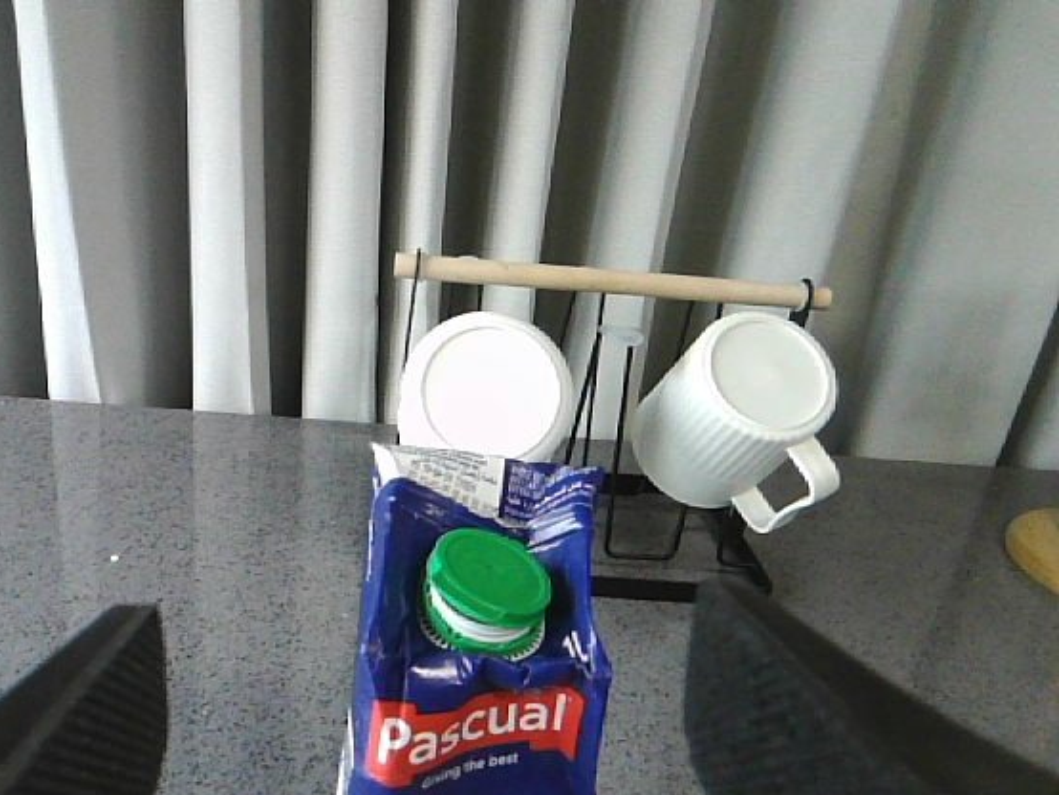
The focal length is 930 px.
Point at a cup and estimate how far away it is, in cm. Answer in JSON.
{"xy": [746, 396], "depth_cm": 46.5}
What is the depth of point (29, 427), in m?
0.661
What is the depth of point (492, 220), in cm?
64.2
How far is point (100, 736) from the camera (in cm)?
8.8
